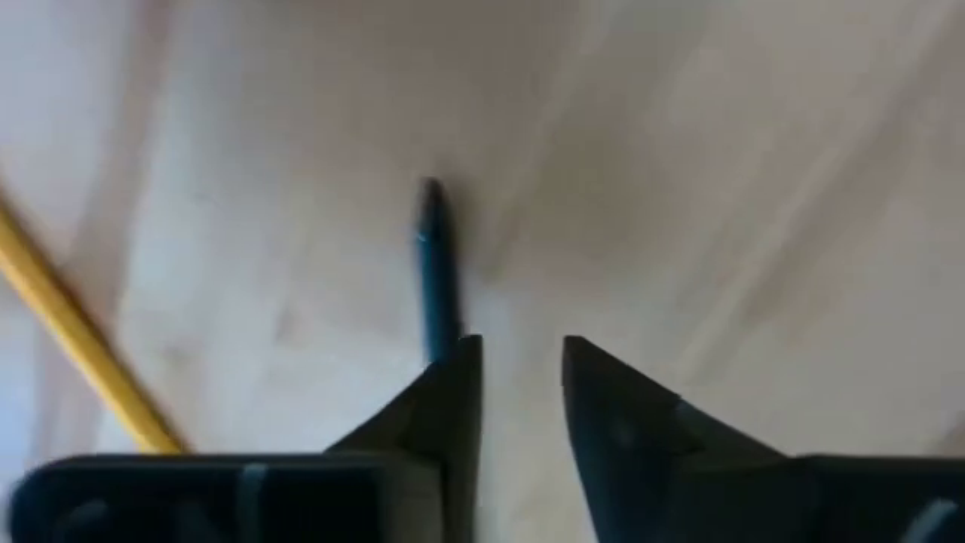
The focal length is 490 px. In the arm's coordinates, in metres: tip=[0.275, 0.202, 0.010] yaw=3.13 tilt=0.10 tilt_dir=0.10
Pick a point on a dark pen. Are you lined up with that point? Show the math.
Dark pen: pixel (435, 263)
Where the gripper would land: (532, 319)
Offset right in the picture ≈ -0.025 m
Offset up in the picture ≈ 0.016 m
Picture right, in the arm's axes = (cos(yaw), sin(yaw)) = (cos(3.13), sin(3.13)) = (-1.000, 0.012)
Picture up, in the arm's axes = (-sin(yaw), cos(yaw)) = (-0.012, -1.000)
Move = offset right · picture right + offset up · picture up = -0.025 · (-1.000, 0.012) + 0.016 · (-0.012, -1.000) = (0.025, -0.016) m
New position = tip + move = (0.275, 0.202) + (0.025, -0.016) = (0.300, 0.186) m
Distance to move = √(0.025² + (-0.016)²) = 0.030 m
Lined up (within 0.02 m)? 0.030 ≥ 0.02, so no
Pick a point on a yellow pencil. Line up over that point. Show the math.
Yellow pencil: pixel (76, 340)
Where the gripper would land: (532, 319)
Offset right in the picture ≈ -0.133 m
Offset up in the picture ≈ -0.011 m
Picture right, in the arm's axes = (cos(yaw), sin(yaw)) = (cos(3.13), sin(3.13)) = (-1.000, 0.012)
Picture up, in the arm's axes = (-sin(yaw), cos(yaw)) = (-0.012, -1.000)
Move = offset right · picture right + offset up · picture up = -0.133 · (-1.000, 0.012) + (-0.011) · (-0.012, -1.000) = (0.133, 0.009) m
New position = tip + move = (0.275, 0.202) + (0.133, 0.009) = (0.408, 0.211) m
Distance to move = √(0.133² + 0.009²) = 0.133 m
Already lined up (within 0.02 m)? 0.133 ≥ 0.02, so no
